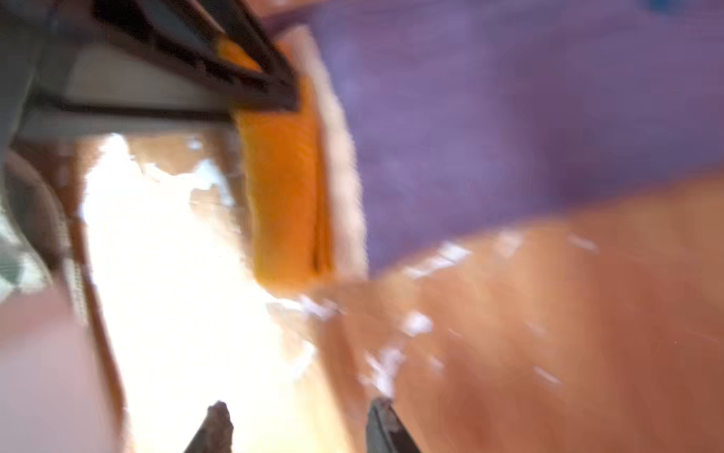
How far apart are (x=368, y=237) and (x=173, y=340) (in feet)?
0.287

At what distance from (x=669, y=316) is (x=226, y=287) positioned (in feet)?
0.537

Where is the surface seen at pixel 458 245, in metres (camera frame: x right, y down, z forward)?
(0.035, 0.006, 0.144)

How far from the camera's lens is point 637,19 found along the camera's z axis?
0.148 m

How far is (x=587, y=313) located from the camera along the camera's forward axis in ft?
0.487

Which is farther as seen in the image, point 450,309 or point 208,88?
point 450,309

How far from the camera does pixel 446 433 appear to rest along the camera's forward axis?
145mm

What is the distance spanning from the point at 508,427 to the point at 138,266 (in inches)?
6.11

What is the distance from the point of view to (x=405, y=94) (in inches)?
5.55

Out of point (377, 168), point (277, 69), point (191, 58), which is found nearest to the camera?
point (191, 58)

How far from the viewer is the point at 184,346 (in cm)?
13.6

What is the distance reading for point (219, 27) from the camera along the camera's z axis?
10.9 centimetres

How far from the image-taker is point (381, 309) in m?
0.142

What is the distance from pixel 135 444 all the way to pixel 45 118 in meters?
0.125

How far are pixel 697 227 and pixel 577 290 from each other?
0.151 feet

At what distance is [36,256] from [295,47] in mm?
124

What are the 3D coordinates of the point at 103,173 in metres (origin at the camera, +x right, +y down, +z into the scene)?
(-0.108, -0.021, 0.132)

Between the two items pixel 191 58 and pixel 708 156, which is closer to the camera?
pixel 191 58

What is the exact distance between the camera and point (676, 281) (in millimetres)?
151

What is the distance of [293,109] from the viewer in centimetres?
12.0

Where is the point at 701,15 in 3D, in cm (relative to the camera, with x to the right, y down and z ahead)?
(11.9, -7.1, 15.0)

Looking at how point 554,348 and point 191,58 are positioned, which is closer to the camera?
point 191,58

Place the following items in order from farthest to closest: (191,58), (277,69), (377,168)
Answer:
(377,168)
(277,69)
(191,58)
